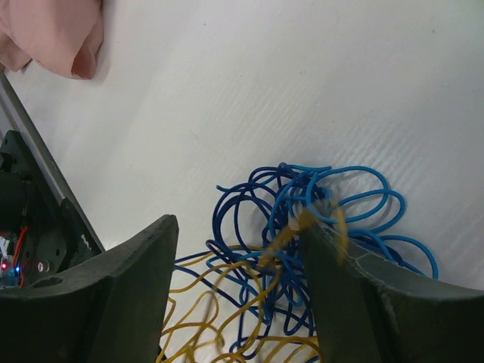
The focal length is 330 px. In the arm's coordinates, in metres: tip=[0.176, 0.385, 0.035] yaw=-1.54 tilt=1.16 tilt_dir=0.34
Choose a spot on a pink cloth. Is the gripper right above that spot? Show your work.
Pink cloth: pixel (2, 33)
Going straight down, the gripper lands at: (267, 221)
Offset right in the picture: about -0.300 m
Offset up in the picture: about 0.207 m
Picture right, in the arm's axes = (cos(yaw), sin(yaw)) = (cos(-1.54), sin(-1.54)) = (0.031, -1.000)
Picture up, in the arm's axes = (-sin(yaw), cos(yaw)) = (1.000, 0.031)
Move = offset right * picture right + offset up * picture up = -0.300 * (0.031, -1.000) + 0.207 * (1.000, 0.031) = (0.198, 0.306) m
Target = tip + move = (0.176, 0.385) + (0.198, 0.306) = (0.374, 0.691) m
Length of the move = sqrt(0.198^2 + 0.306^2) = 0.364 m
Lined up (within 0.02 m)? 0.364 >= 0.02, so no
